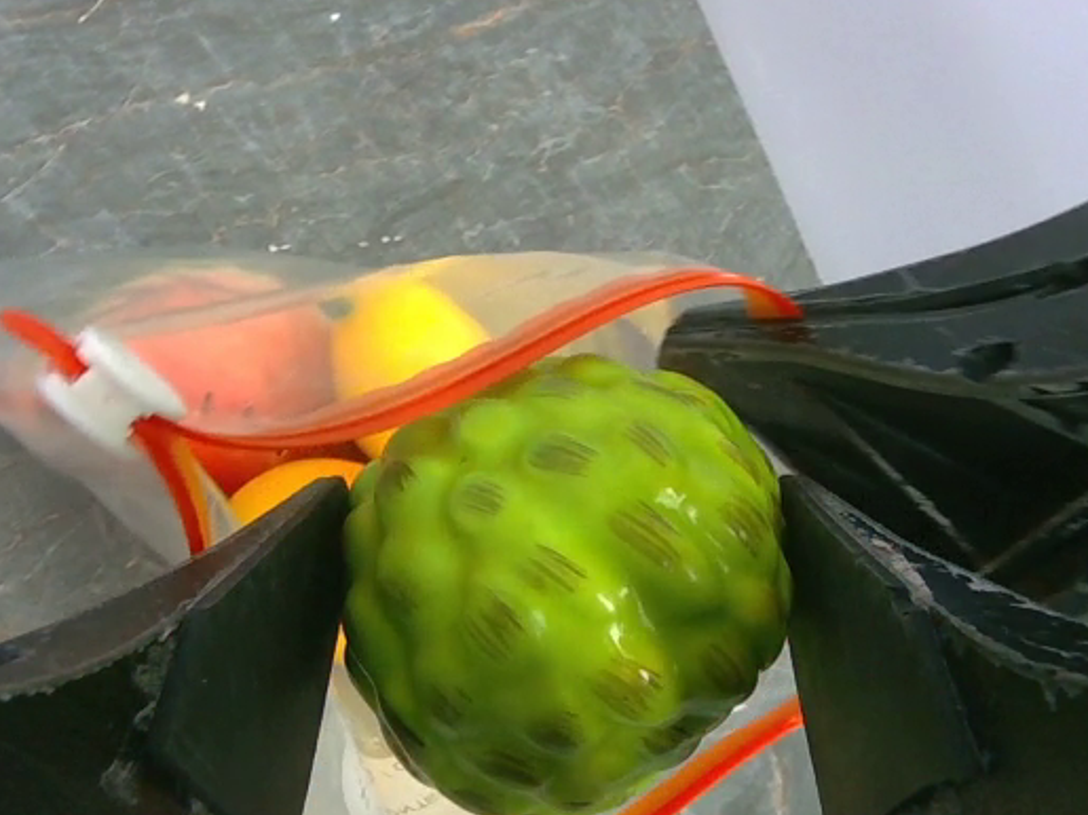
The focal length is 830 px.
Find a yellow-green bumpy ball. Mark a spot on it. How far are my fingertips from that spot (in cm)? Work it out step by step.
Where the fingertips would meet: pixel (561, 495), depth ≈ 14.9 cm
Yellow-green bumpy ball: pixel (569, 600), depth ≈ 10.2 cm
Forward = object depth - fingertip depth = 10.2 - 14.9 = -4.7 cm
Right of the fingertips ≈ 0.2 cm
Down from the fingertips ≈ 0.7 cm
Distance = √(forward² + right² + down²) = √((-4.7)² + 0.2² + 0.7²) = 4.8 cm
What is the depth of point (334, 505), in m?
0.134
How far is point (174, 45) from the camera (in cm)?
38.0
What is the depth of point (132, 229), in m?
0.343
